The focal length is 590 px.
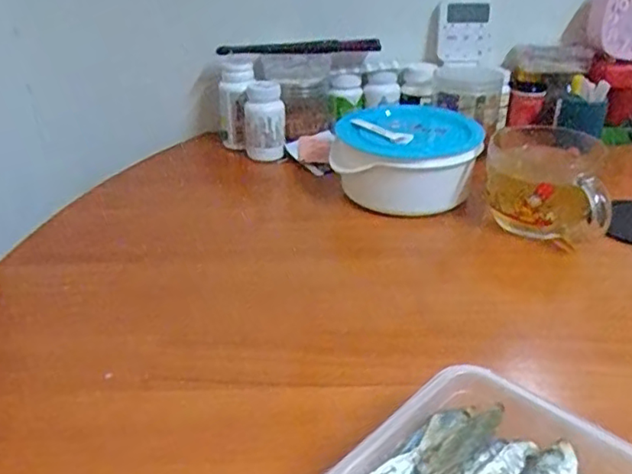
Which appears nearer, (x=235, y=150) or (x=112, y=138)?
(x=235, y=150)

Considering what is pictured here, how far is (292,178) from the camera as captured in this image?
0.722 metres

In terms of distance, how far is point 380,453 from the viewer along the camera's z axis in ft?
0.965

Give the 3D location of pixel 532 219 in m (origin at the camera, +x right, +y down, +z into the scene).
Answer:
(0.201, -0.017, 0.553)

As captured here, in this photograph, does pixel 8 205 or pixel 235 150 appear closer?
pixel 235 150

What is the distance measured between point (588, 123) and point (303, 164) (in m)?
0.364

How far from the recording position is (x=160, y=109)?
33.84 inches

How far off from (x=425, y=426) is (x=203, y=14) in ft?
1.718

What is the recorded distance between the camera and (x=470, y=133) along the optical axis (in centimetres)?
60.9

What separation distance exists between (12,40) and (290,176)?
328 mm

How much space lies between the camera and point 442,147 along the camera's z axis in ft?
1.965

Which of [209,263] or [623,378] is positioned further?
[209,263]

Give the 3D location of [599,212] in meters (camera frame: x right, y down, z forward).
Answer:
(0.253, -0.021, 0.529)

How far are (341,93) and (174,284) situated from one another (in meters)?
0.404

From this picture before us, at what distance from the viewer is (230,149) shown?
791 mm

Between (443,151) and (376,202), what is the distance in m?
0.086

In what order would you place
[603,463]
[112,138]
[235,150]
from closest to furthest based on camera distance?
[603,463]
[235,150]
[112,138]

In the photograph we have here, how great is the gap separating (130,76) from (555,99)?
22.48 inches

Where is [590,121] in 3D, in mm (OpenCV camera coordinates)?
(345, -146, 747)

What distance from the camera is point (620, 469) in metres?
0.296

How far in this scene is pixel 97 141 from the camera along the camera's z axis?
0.848 metres

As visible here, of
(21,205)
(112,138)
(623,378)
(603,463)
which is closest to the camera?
(603,463)

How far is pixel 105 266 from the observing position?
0.546 m
